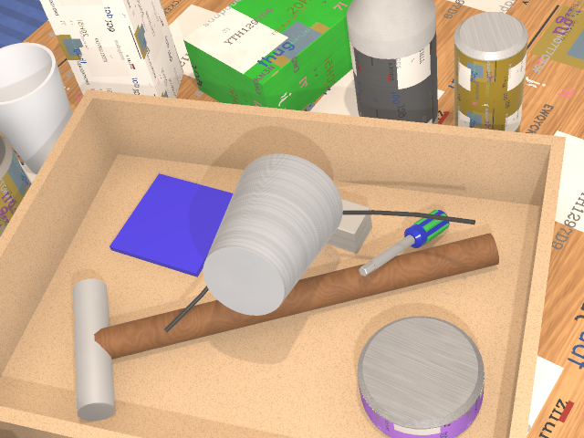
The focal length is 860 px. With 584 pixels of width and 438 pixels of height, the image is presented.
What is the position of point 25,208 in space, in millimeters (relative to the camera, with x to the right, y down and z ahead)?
(-208, -8, 672)

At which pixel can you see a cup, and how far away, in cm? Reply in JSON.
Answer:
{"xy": [34, 110], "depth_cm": 72.4}

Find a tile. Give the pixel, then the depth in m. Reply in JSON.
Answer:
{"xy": [173, 224], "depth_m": 0.727}

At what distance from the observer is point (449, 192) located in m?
0.709

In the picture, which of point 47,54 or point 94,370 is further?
point 47,54

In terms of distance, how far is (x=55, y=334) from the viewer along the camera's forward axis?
26.87 inches

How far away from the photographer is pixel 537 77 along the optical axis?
783mm

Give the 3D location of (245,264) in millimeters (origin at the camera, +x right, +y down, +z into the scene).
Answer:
(-29, 29, 548)

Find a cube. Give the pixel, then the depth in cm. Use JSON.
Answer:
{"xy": [351, 228], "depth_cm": 66.8}

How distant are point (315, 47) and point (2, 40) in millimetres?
1588

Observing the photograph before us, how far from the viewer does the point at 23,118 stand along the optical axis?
726 millimetres

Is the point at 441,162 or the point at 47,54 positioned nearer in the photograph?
the point at 441,162

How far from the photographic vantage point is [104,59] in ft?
2.500

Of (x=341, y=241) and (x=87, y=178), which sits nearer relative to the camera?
(x=341, y=241)

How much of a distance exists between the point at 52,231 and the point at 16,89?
0.156 metres

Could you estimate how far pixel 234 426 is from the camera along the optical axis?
0.611m

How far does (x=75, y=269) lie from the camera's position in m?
0.720

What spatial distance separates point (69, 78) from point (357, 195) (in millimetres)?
345

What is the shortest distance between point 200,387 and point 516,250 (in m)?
0.263

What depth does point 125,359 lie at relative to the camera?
2.159 feet
